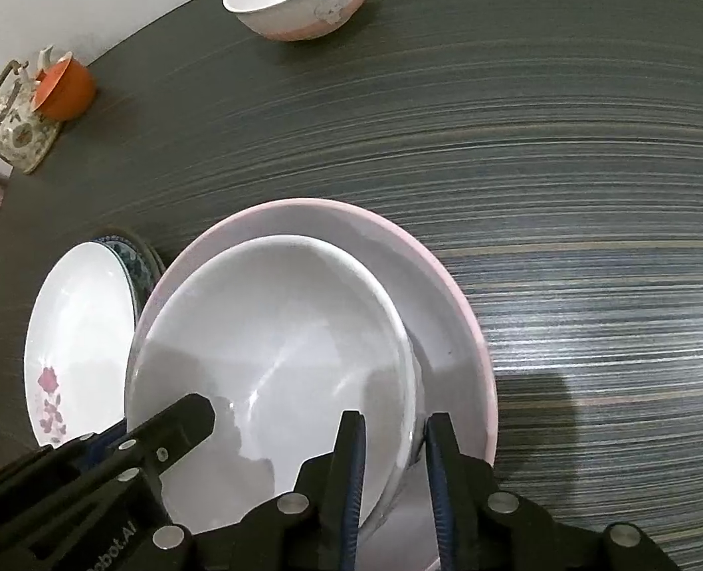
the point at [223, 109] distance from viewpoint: 0.28 m
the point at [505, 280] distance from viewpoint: 0.18 m
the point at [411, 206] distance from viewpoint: 0.21 m
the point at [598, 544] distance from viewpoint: 0.06 m
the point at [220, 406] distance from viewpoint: 0.15 m
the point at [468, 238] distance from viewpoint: 0.19 m
